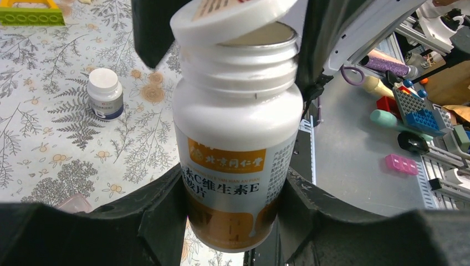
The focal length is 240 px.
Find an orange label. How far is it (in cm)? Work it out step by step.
Position in the image: (235, 160)
Edges: (189, 152), (263, 163)
Apparent size = √((263 − 189)² + (163 − 152)²) = 75 px
Real size ≈ 2.6 cm
Depth = focal length × real size ÷ apparent size = 240 × 2.6 ÷ 75 = 8.3 cm
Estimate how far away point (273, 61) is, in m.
0.066
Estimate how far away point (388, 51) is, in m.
0.950
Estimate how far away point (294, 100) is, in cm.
7.8
